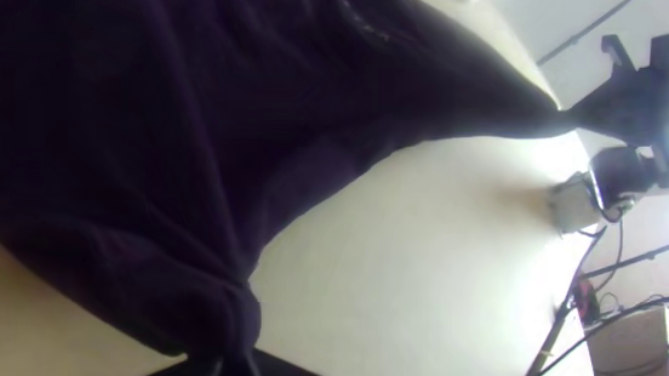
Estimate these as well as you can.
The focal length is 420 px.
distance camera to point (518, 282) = 41 cm.
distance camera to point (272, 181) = 26 cm.
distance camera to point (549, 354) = 40 cm.
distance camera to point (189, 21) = 29 cm.
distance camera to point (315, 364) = 25 cm.
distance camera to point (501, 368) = 35 cm.
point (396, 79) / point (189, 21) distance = 18 cm.
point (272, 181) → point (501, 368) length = 27 cm.
